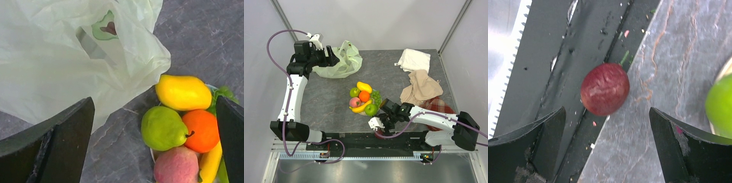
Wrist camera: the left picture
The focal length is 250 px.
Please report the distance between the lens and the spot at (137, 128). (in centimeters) Looks like 47.2 cm.
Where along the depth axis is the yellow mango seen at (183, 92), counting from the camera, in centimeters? It's 42.6 cm away.
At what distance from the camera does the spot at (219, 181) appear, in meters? 0.452 m, roughly.
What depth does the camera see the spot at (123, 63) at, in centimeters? I'd say 21.1 cm.
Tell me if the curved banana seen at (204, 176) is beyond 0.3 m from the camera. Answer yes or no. yes
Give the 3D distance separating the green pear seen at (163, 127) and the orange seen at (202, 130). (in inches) The distance is about 2.8 in.
